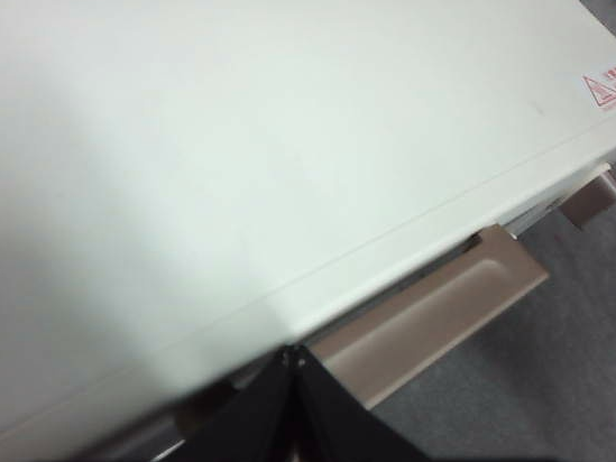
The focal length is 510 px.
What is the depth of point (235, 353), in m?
0.131
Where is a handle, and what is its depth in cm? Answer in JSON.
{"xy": [425, 317], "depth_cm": 15.8}
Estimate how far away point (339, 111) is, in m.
0.177
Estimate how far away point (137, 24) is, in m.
0.169
